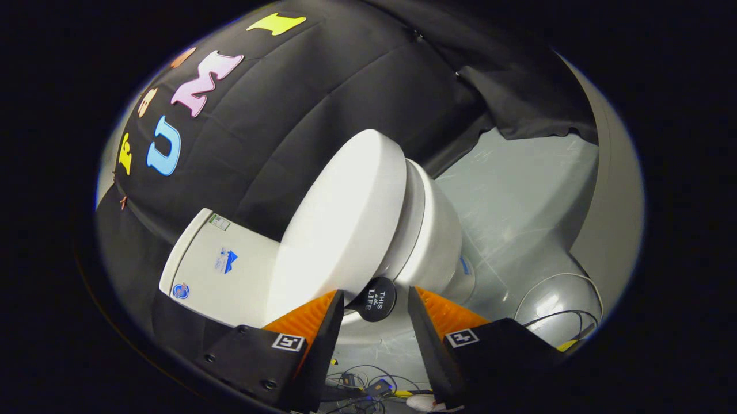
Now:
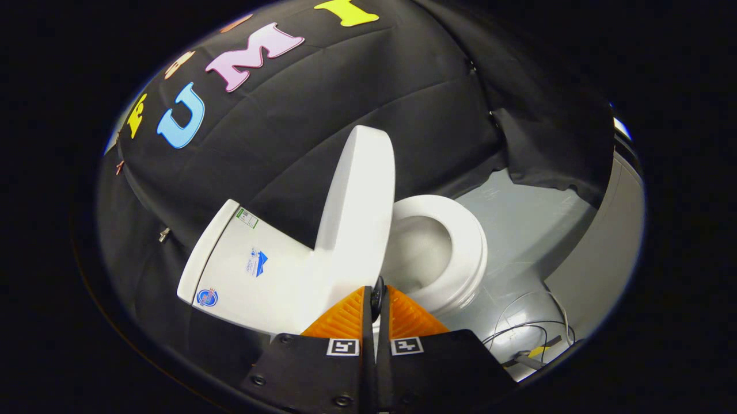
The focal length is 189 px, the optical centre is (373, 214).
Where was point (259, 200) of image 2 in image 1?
[244, 208]
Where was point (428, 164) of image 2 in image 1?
[401, 139]
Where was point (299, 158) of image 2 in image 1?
[267, 161]
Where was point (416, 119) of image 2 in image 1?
[371, 95]
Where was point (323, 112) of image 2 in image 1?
[276, 112]
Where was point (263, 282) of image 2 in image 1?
[232, 278]
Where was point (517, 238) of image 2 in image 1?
[524, 201]
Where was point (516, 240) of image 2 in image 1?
[524, 203]
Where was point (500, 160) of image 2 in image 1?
[487, 120]
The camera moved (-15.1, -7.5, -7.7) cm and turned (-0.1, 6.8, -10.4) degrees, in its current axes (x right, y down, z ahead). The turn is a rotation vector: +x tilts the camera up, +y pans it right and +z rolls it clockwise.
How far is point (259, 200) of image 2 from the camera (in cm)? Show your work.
Same point in image 1: (244, 208)
Lens distortion: too large to triangulate
Depth ~ 72.5 cm
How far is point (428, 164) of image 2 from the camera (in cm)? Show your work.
Same point in image 1: (401, 139)
Lens distortion: too large to triangulate
Depth ~ 78.5 cm
